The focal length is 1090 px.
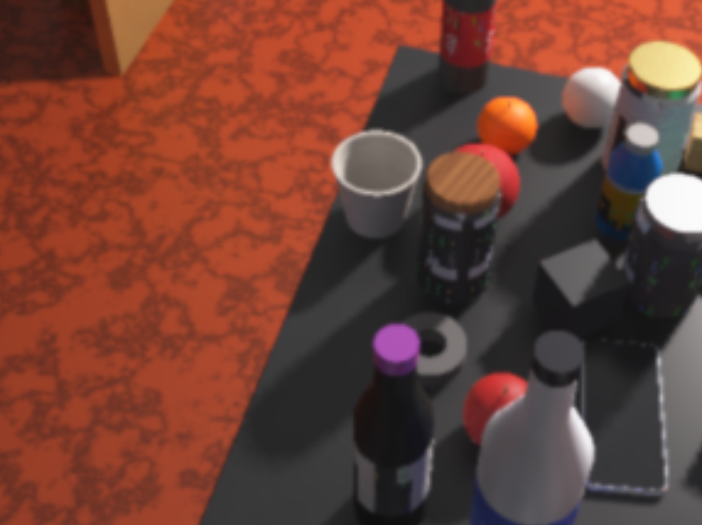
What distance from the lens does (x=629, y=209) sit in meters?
1.062

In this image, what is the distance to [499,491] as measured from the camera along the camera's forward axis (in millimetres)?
733

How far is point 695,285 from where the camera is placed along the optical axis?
3.290 ft

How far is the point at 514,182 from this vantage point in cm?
107.2

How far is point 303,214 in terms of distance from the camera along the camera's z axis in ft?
6.842

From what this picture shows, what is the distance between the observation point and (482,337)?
102.7 cm

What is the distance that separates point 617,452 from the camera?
3.079 ft

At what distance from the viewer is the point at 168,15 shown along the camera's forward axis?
2459 mm
